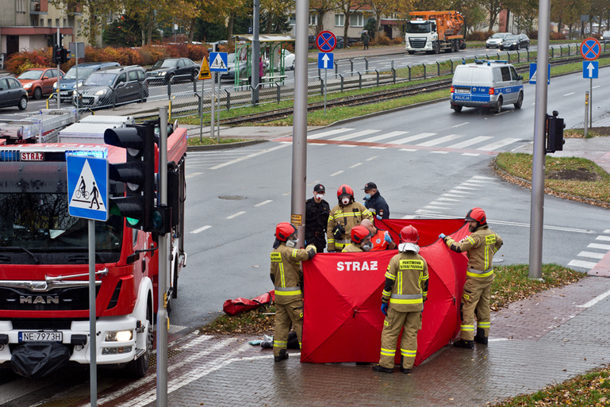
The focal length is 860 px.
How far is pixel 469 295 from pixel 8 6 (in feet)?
184

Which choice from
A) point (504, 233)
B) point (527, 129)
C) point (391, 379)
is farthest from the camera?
point (527, 129)

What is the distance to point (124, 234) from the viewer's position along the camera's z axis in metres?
9.19

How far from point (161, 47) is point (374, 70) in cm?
1788

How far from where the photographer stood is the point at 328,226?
12.8 m

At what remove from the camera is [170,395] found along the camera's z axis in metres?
9.13

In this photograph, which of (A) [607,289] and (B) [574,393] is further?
(A) [607,289]

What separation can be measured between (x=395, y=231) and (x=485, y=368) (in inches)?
135

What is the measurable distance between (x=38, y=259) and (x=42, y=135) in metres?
2.72

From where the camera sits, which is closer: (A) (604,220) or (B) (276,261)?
(B) (276,261)

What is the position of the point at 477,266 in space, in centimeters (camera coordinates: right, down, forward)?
(217, 80, 1073)

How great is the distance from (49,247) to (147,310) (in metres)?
1.48

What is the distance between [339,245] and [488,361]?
3.26 metres

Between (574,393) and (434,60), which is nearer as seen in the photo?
(574,393)

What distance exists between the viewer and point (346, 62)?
60.3 meters

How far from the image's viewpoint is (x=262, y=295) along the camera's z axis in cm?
1261

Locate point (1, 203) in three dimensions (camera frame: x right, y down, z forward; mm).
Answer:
(-3248, 0, 9224)

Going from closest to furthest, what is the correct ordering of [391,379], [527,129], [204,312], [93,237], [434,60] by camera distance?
[93,237] → [391,379] → [204,312] → [527,129] → [434,60]

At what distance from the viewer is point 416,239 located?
9603 millimetres

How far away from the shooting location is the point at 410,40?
70.3 metres

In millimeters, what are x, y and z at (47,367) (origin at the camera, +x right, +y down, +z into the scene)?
(-2639, 1681, 8798)

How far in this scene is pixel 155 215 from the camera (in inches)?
295

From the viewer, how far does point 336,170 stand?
961 inches
